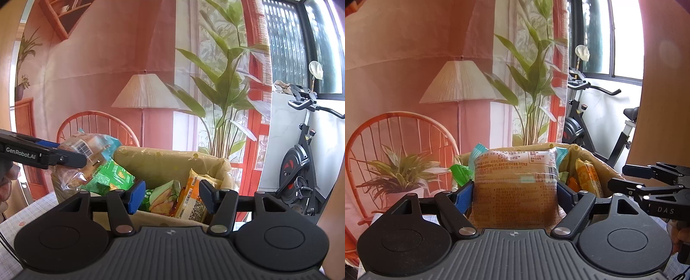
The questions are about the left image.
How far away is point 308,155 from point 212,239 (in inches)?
49.56

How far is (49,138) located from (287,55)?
7.285ft

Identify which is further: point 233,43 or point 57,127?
point 57,127

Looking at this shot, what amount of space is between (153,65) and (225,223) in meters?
0.547

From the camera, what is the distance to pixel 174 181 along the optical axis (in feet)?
0.940

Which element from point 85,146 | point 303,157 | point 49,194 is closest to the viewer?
point 85,146

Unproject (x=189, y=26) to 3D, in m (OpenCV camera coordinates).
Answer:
(0.065, -0.424, 0.467)

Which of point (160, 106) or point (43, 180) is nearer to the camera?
point (160, 106)

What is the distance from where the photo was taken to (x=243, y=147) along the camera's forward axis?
1.881 ft

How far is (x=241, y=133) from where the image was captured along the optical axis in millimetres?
561

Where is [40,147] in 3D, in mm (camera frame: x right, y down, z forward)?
(-135, 4, 125)

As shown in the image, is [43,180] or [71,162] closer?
[71,162]

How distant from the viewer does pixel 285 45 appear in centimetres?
123.1

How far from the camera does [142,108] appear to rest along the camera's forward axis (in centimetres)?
54.7

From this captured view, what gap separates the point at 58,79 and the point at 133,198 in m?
0.678

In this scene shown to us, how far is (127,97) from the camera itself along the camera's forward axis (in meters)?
0.535

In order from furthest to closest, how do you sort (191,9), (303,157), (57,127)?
(303,157) → (57,127) → (191,9)

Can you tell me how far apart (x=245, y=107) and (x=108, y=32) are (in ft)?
1.951

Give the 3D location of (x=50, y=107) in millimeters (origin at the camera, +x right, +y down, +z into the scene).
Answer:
(-521, -155, 539)

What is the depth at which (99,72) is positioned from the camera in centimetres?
50.9

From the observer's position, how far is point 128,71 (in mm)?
510

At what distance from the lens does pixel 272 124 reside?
4.311 feet

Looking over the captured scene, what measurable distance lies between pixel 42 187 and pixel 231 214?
94.0 cm
